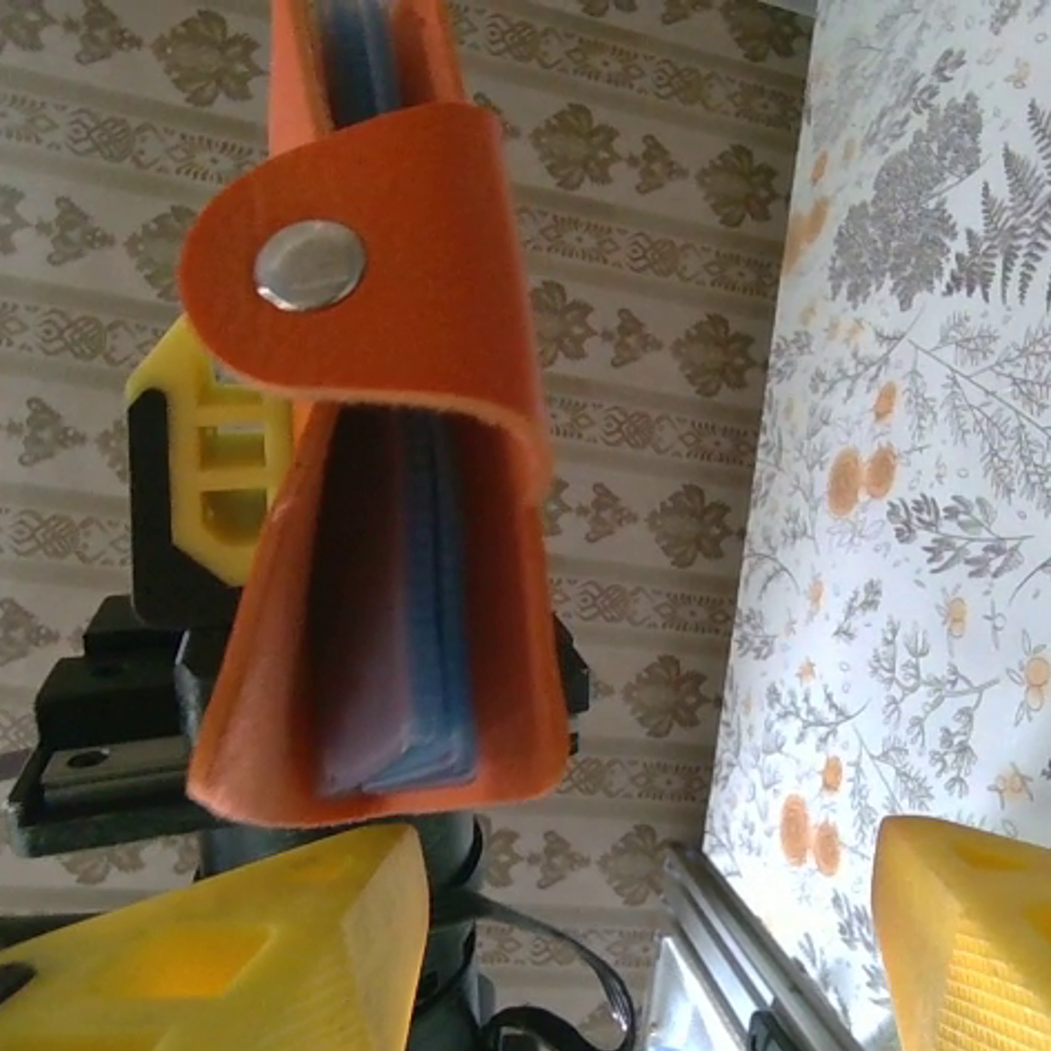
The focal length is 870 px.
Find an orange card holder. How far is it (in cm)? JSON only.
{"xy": [434, 334], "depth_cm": 7.7}
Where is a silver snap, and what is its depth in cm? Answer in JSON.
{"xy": [309, 265], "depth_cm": 7.7}
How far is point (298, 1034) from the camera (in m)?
0.061
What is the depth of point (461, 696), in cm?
8.7
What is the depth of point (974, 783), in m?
0.355
